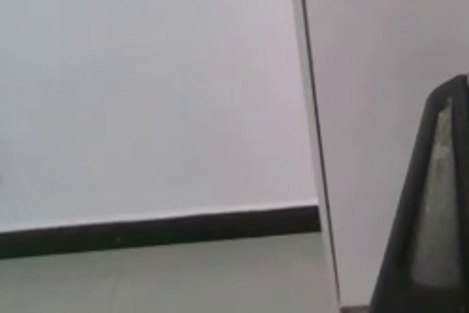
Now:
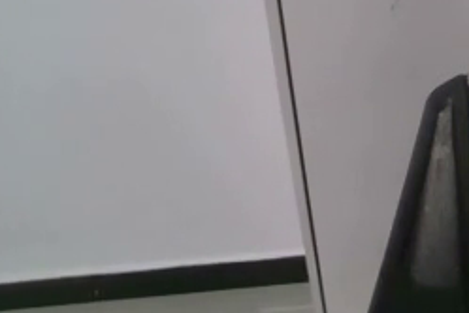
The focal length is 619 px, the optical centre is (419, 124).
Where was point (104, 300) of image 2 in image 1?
[128, 247]
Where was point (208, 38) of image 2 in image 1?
out of view
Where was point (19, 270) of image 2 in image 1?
[52, 216]
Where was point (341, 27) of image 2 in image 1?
out of view
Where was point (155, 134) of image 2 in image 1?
[178, 85]
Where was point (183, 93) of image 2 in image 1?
[205, 46]
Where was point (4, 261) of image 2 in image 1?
[39, 207]
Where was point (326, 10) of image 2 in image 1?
out of view
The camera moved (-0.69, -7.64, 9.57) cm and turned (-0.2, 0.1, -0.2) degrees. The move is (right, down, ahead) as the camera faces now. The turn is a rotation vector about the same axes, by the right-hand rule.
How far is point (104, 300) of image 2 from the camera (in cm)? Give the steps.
In image 1: (128, 247)
Lens distortion: small
Corrected for the turn = (128, 247) rotated by (0.2, -0.1, 0.2) degrees = (126, 244)
Shift in y = 244 - 300 = -56 px
Pixels from centre = 244 - 124 = 120 px
Depth = (focal length * move down - pixels from centre * move ahead) / shift = (619 * (-7.64) - 120 * 9.57) / (-56) = (-4729.16 - 1148.4) / (-56) = -5877.56 / (-56) = 105.0 cm
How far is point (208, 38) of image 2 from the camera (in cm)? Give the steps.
In image 1: out of view, so can't triangulate
Depth by eye: about 74.1 cm
